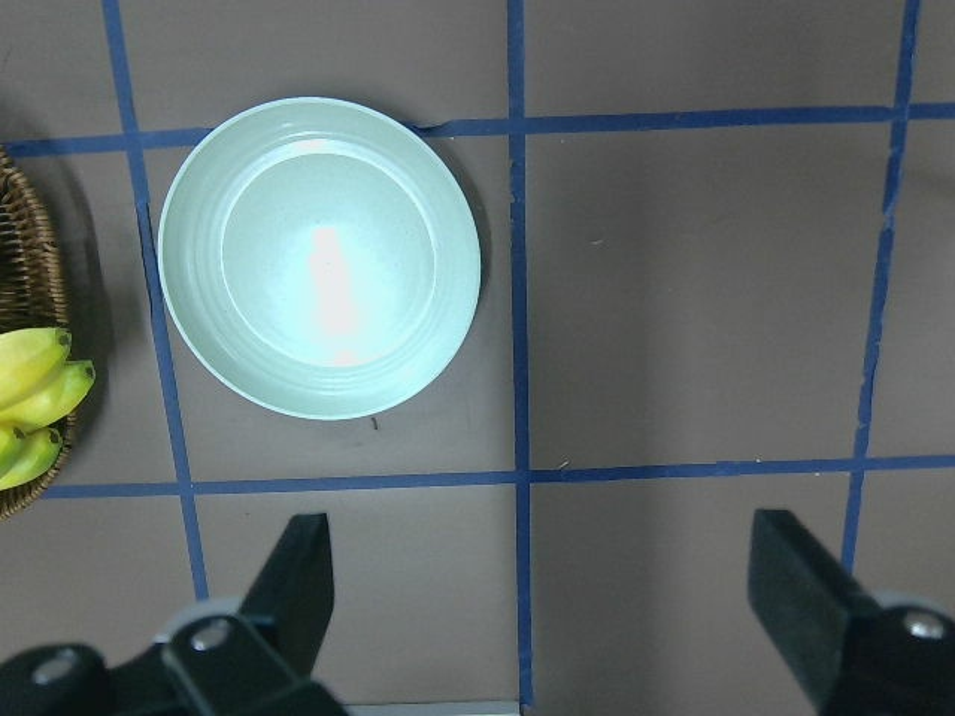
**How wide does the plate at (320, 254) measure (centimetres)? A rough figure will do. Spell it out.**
twenty centimetres

